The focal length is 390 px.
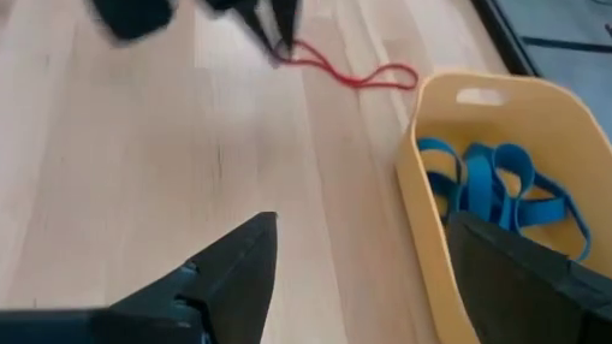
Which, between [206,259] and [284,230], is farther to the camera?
[284,230]

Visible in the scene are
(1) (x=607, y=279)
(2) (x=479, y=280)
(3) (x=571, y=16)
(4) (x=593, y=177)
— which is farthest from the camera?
(3) (x=571, y=16)

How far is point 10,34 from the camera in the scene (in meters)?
0.309

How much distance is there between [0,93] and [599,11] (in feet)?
10.387

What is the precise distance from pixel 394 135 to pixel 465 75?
0.270 feet

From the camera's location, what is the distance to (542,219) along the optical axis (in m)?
0.277

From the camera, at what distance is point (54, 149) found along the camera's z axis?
0.268 meters

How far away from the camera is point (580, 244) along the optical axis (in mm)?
277

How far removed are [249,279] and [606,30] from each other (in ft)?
9.992

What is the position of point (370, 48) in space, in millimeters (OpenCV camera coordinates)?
(67, -126, 394)

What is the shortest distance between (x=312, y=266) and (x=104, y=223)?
0.136 metres

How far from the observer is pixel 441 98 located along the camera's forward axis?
0.943ft

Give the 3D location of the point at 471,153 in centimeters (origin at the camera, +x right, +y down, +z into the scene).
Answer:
(13.7, -1.5, 31.7)

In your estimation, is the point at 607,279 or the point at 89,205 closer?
the point at 607,279

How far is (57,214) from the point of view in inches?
9.70

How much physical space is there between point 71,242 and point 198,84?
151 millimetres

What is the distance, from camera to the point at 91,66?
309 millimetres

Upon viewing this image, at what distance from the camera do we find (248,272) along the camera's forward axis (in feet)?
0.264

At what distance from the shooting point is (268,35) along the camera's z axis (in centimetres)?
26.7

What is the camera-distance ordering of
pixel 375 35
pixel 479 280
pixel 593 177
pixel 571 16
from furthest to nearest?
pixel 571 16 → pixel 375 35 → pixel 593 177 → pixel 479 280

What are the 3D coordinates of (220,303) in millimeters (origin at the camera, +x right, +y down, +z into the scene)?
(-14, 22, 67)

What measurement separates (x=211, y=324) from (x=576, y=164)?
1.038 feet

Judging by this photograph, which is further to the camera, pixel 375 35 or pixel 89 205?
pixel 375 35
